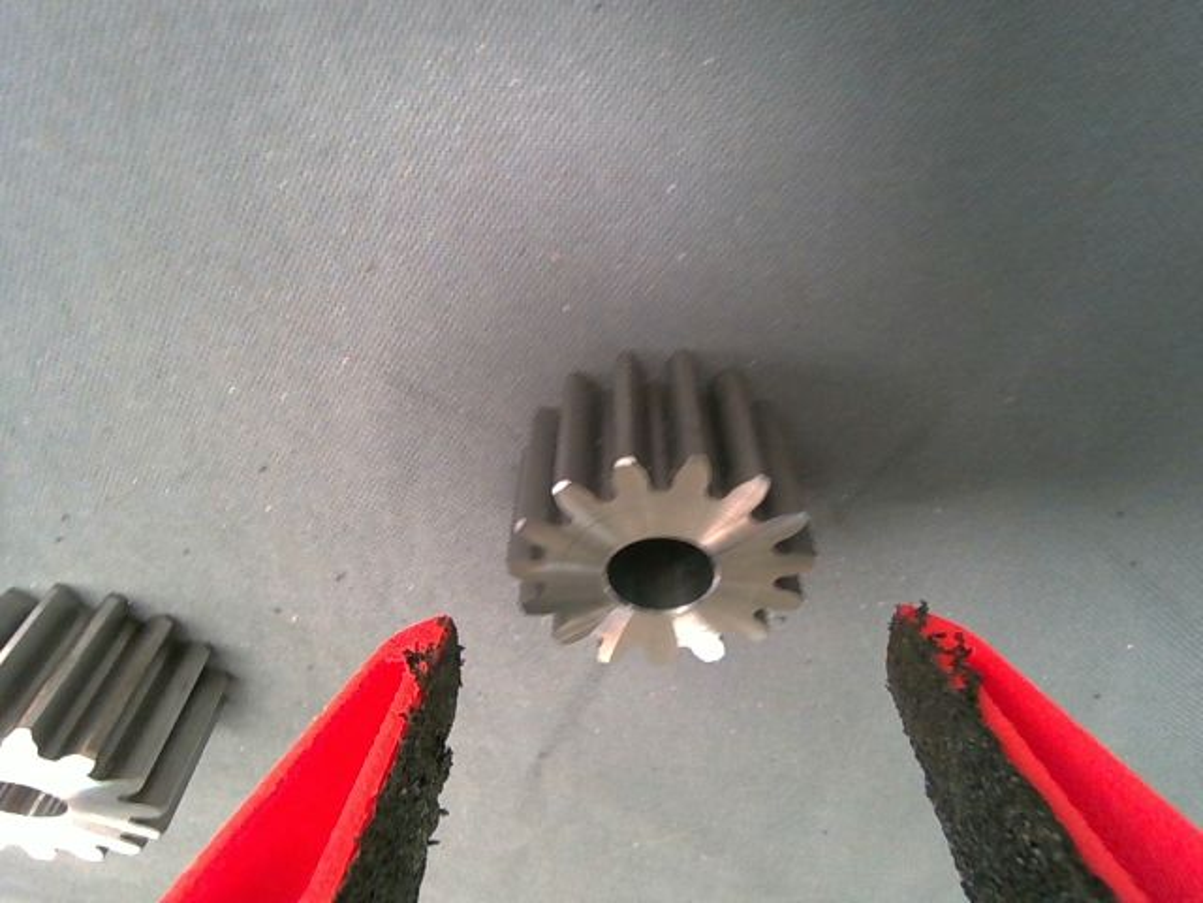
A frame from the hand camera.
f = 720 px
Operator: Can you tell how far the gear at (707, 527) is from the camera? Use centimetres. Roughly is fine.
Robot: Approx. 9 cm
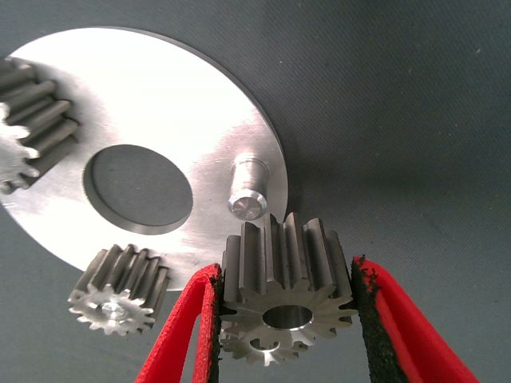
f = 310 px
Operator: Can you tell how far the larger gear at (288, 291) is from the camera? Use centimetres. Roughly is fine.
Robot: Approx. 8 cm
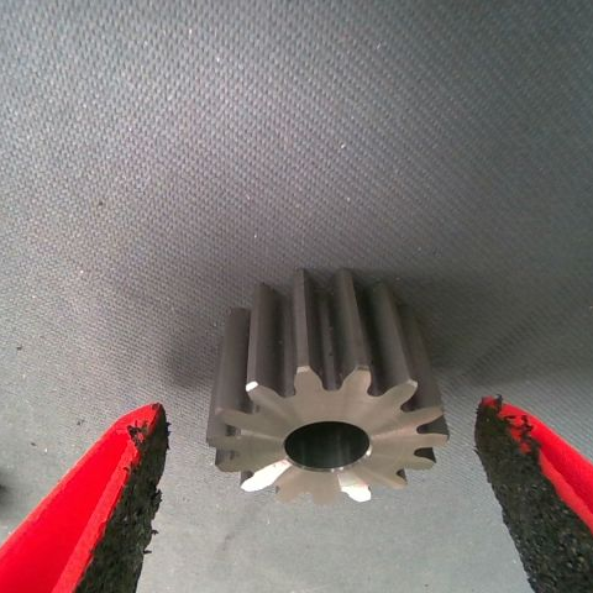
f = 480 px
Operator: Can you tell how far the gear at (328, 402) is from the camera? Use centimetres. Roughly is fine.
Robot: Approx. 7 cm
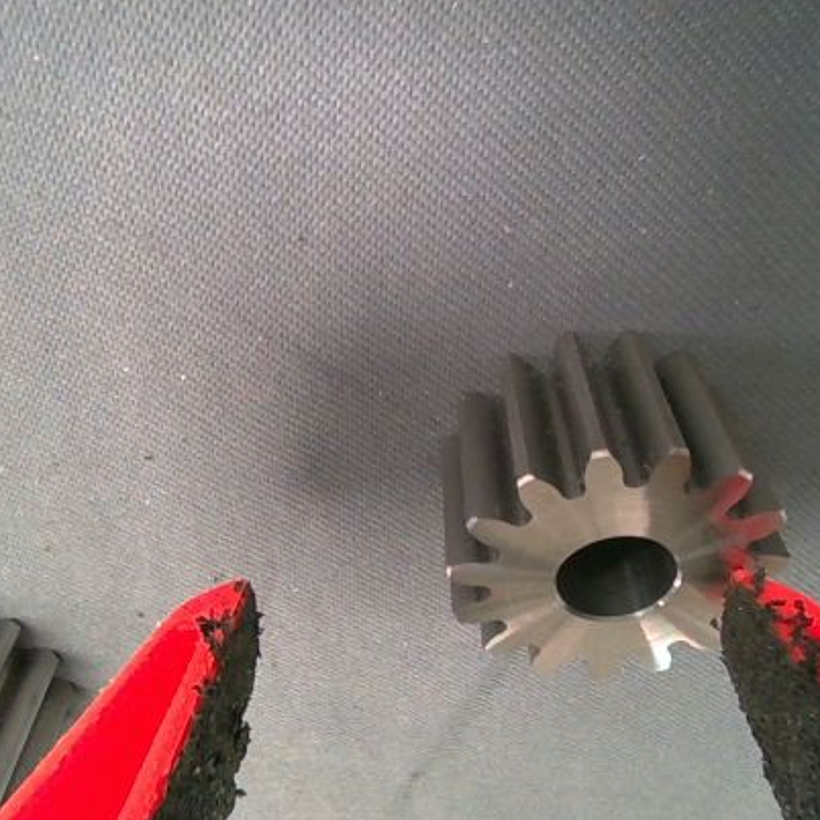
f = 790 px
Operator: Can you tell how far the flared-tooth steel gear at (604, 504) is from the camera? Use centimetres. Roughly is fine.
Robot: Approx. 9 cm
